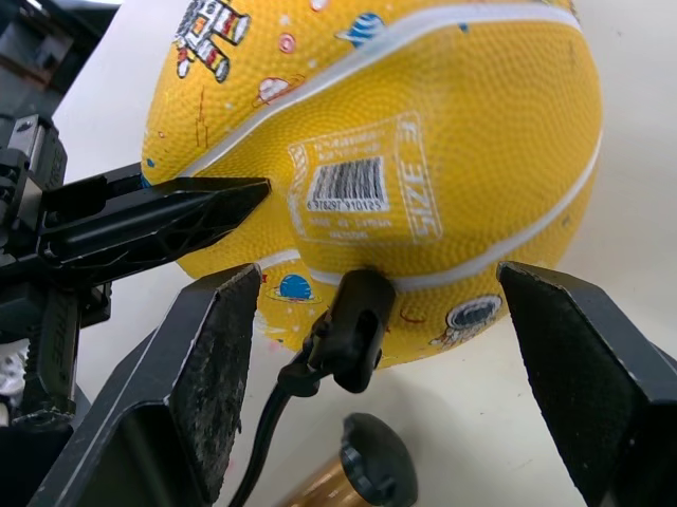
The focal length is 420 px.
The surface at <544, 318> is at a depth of 0.08 m.
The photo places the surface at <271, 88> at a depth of 0.11 m.
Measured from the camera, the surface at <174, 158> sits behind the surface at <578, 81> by 0.03 m.
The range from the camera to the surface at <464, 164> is 0.10 m.
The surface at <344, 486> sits 0.20 m from the camera.
